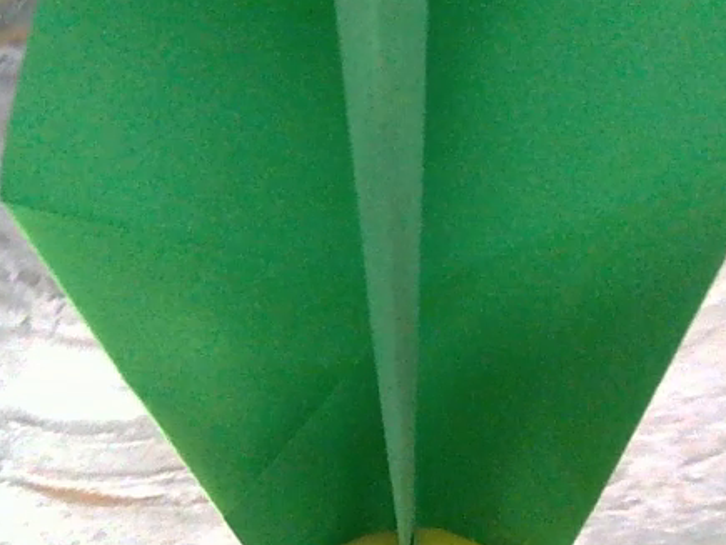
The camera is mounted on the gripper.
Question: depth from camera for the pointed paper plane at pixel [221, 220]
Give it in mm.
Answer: In this image, the depth of the pointed paper plane at pixel [221, 220] is roughly 72 mm.

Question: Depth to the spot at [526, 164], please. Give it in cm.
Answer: The spot at [526, 164] lies at roughly 7 cm from the camera.

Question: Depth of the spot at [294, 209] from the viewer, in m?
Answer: Relative to the camera, the spot at [294, 209] sits at a depth of 0.07 m.

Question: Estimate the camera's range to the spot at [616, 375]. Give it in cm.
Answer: In this image, the depth of the spot at [616, 375] is roughly 8 cm.

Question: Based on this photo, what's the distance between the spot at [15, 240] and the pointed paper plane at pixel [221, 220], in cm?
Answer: In the real scene, the spot at [15, 240] and the pointed paper plane at pixel [221, 220] are separated by 6 cm, point to point.

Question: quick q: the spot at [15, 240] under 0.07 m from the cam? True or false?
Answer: False.

